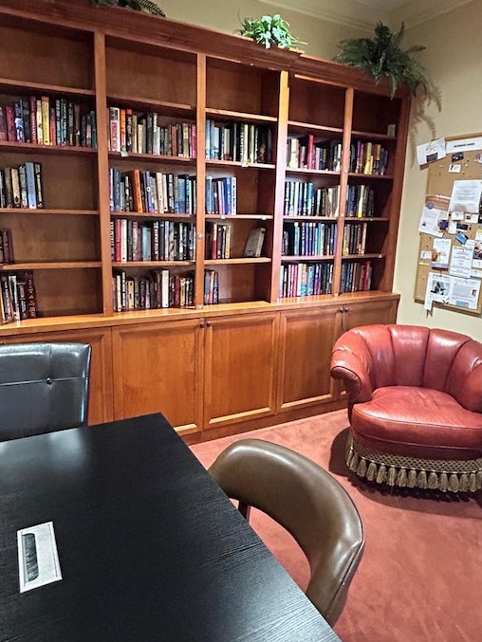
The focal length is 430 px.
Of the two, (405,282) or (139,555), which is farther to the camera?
(405,282)

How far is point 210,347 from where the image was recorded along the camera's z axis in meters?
2.72

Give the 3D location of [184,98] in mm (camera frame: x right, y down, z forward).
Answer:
(-352, -1392, 2627)

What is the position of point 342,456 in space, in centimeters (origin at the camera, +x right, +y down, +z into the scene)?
(64, 85, 272)

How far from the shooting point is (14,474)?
3.65 feet

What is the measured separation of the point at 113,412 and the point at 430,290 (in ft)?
7.70

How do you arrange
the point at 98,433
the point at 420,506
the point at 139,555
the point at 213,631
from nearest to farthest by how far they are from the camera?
1. the point at 213,631
2. the point at 139,555
3. the point at 98,433
4. the point at 420,506

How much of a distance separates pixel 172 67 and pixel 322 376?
2.29 meters

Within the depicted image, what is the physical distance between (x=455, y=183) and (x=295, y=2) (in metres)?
1.66

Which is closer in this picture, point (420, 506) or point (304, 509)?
point (304, 509)

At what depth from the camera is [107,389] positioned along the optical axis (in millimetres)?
2449

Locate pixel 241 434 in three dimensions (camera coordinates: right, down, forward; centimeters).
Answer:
(0, 78, 298)

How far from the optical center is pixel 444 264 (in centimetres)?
304

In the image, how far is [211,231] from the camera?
9.07ft

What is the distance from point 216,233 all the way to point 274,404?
1256mm

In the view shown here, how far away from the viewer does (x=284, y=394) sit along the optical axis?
3.08 meters

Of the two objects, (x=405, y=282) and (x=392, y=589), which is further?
(x=405, y=282)

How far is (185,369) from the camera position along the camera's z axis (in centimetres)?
268

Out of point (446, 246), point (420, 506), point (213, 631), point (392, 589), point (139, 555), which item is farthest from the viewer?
point (446, 246)

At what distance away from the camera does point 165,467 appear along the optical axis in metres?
1.17

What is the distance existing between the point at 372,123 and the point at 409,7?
794 millimetres

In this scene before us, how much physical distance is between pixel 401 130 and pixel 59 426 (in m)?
3.07

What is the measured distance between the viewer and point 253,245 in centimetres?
297
